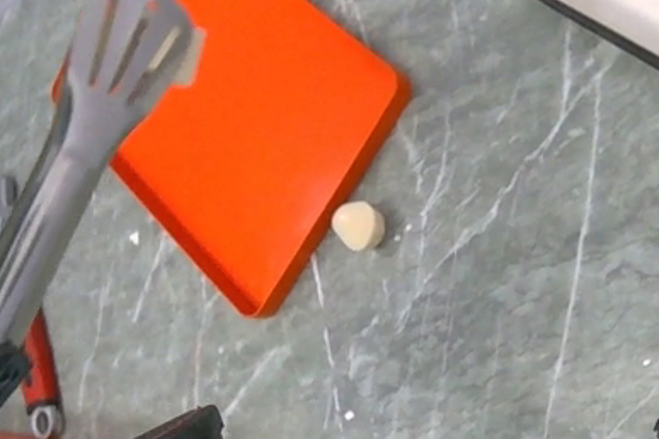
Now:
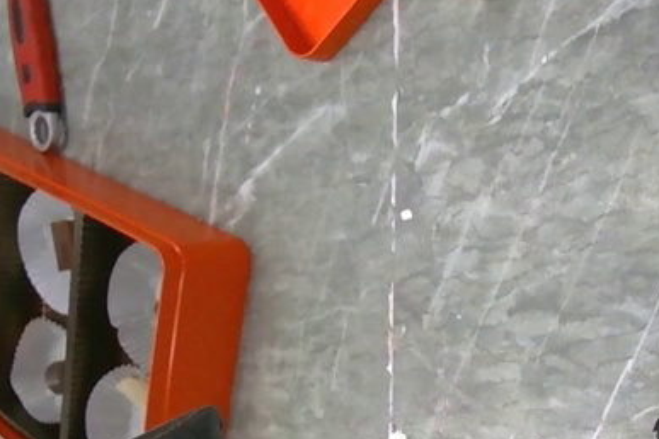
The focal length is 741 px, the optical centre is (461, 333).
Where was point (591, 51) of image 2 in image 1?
[455, 268]
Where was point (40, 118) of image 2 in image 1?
[40, 412]
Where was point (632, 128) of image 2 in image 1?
[495, 312]
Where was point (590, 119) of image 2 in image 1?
[466, 313]
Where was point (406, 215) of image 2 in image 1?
[349, 415]
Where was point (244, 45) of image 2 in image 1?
[206, 319]
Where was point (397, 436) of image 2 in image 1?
out of view
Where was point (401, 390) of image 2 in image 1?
out of view
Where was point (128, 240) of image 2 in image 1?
out of view
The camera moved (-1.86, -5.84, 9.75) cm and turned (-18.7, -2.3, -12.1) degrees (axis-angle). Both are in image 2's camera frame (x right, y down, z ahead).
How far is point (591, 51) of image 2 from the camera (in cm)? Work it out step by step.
Match in image 1: (455, 268)
Lens distortion: small
Without the rotation = (455, 268) rotated by (18.7, 2.3, 12.1) degrees = (528, 13)
Shift in x = 528 − 591 = -63 px
Pixels from centre = 528 − 461 = 67 px
Depth = (focal length × move right − pixels from centre × move ahead) / shift = (741 × (-1.86) − 67 × 9.75) / (-63) = (-1378.26 − 653.25) / (-63) = -2031.51 / (-63) = 32.2 cm
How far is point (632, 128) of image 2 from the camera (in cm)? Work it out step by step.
Match in image 1: (495, 312)
Lens distortion: small
Without the rotation = (495, 312) rotated by (18.7, 2.3, 12.1) degrees = (559, 72)
Shift in x = 559 − 632 = -73 px
Pixels from centre = 559 − 461 = 98 px
Depth = (focal length × move right − pixels from centre × move ahead) / shift = (741 × (-1.86) − 98 × 9.75) / (-73) = (-1378.26 − 955.5) / (-73) = -2333.76 / (-73) = 32.0 cm
